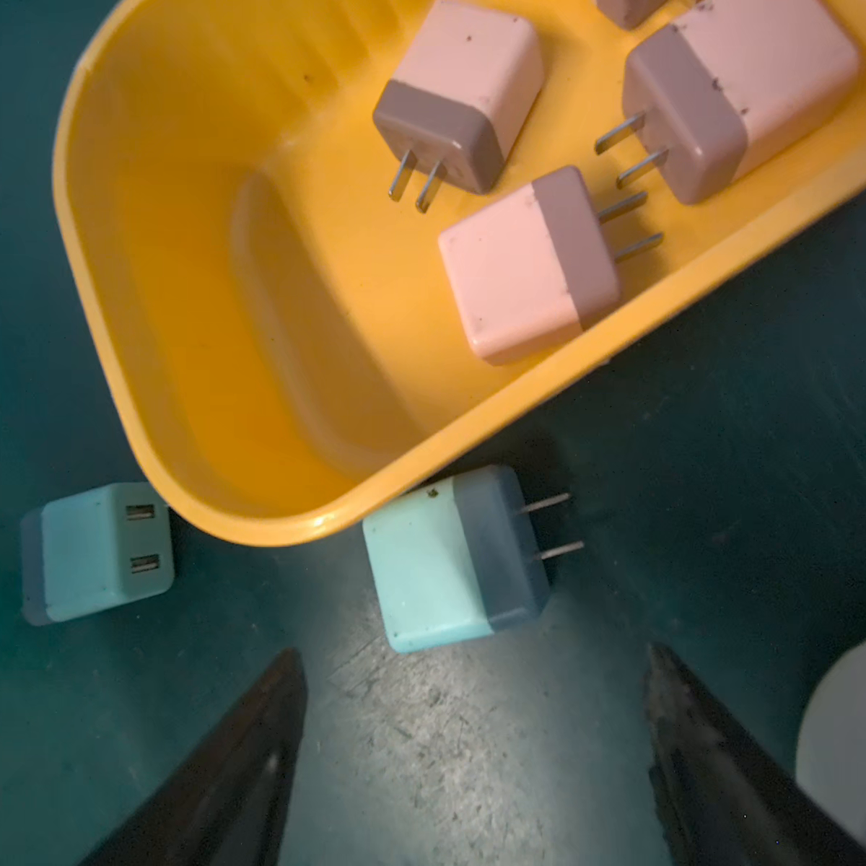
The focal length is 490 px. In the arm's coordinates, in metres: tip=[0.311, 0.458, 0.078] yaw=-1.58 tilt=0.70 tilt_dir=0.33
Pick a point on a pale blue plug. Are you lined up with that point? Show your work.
Pale blue plug: pixel (457, 558)
Where the gripper would land, going straight down: (532, 626)
Offset right in the picture ≈ -0.016 m
Offset up in the picture ≈ 0.021 m
Picture right, in the arm's axes = (cos(yaw), sin(yaw)) = (cos(-1.58), sin(-1.58)) = (-0.009, -1.000)
Picture up, in the arm's axes = (-sin(yaw), cos(yaw)) = (1.000, -0.009)
Move = offset right * picture right + offset up * picture up = -0.016 * (-0.009, -1.000) + 0.021 * (1.000, -0.009) = (0.021, 0.016) m
Target = tip + move = (0.311, 0.458) + (0.021, 0.016) = (0.332, 0.474) m
Distance to move = sqrt(0.021^2 + 0.016^2) = 0.026 m
Lined up (within 0.02 m)? 0.026 >= 0.02, so no
